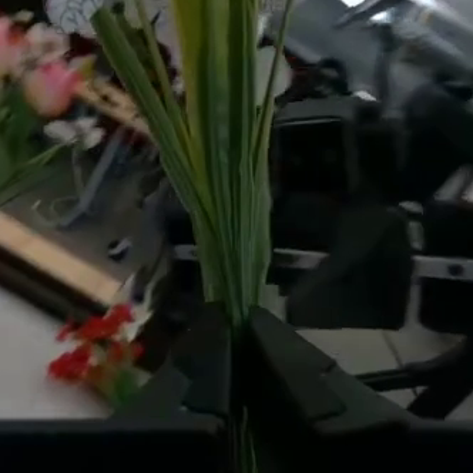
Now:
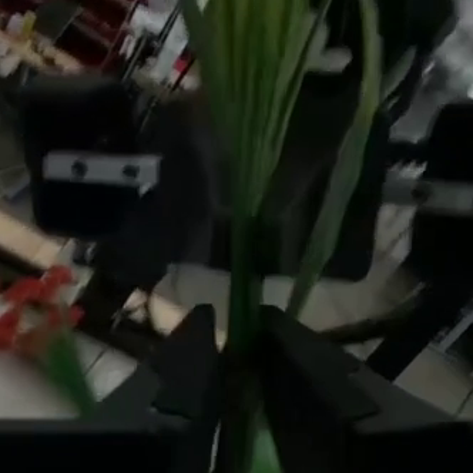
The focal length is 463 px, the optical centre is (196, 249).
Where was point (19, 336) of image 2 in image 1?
[87, 370]
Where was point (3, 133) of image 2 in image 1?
[59, 164]
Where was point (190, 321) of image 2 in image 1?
on the gripper
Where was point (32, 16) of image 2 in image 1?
[92, 57]
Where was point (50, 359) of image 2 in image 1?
[115, 393]
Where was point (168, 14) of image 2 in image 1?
hidden
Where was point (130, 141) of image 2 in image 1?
hidden
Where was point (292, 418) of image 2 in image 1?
on the gripper
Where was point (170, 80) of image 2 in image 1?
hidden
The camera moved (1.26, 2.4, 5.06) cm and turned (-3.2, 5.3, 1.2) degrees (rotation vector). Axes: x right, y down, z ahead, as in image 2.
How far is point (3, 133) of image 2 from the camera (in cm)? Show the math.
In image 1: (59, 164)
Lens distortion: small
Without the rotation = (59, 164) rotated by (3.2, -5.3, -1.2) degrees = (7, 137)
Disparity in x = 7 − 3 = 4 px, too small to triangulate
Depth by eye ≈ 333.1 cm
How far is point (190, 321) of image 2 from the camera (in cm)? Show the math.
In image 1: it moves with the camera, so can't triangulate
Depth by eye ≈ 9.4 cm
